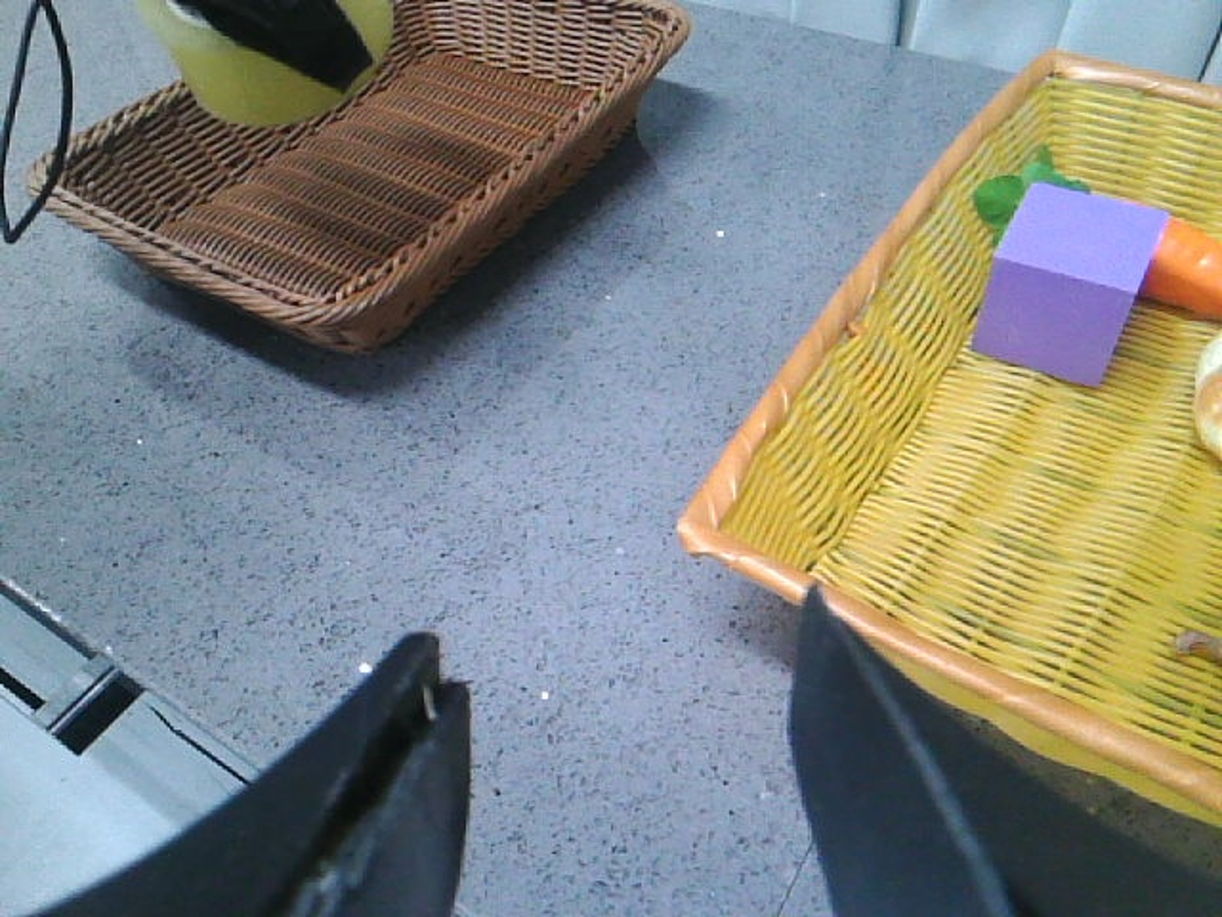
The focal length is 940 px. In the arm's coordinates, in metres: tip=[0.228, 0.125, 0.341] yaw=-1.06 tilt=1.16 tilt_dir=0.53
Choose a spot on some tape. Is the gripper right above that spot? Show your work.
Tape: pixel (251, 65)
Going straight down, the gripper lands: below the image
Offset right in the image ≈ -0.166 m
Offset up in the image ≈ 0.364 m
Image right, in the arm's axes = (cos(yaw), sin(yaw)) = (cos(-1.06), sin(-1.06)) = (0.489, -0.872)
Image up, in the arm's axes = (-sin(yaw), cos(yaw)) = (0.872, 0.489)
Move = offset right · image right + offset up · image up = -0.166 · (0.489, -0.872) + 0.364 · (0.872, 0.489) = (0.236, 0.323) m
Target = tip + move = (0.228, 0.125) + (0.236, 0.323) = (0.464, 0.448) m
Length of the move = √(0.236² + 0.323²) = 0.400 m
Lined up (within 0.02 m)? 0.400 ≥ 0.02, so no
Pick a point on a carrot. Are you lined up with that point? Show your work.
Carrot: pixel (1194, 258)
Going straight down, the gripper lands: below the image
Offset right in the image ≈ 0.265 m
Offset up in the image ≈ 0.315 m
Image right, in the arm's axes = (cos(yaw), sin(yaw)) = (cos(-1.06), sin(-1.06)) = (0.489, -0.872)
Image up, in the arm's axes = (-sin(yaw), cos(yaw)) = (0.872, 0.489)
Move = offset right · image right + offset up · image up = 0.265 · (0.489, -0.872) + 0.315 · (0.872, 0.489) = (0.404, -0.077) m
Target = tip + move = (0.228, 0.125) + (0.404, -0.077) = (0.632, 0.048) m
Length of the move = √(0.404² + (-0.077)²) = 0.411 m
Lined up (within 0.02 m)? 0.411 ≥ 0.02, so no
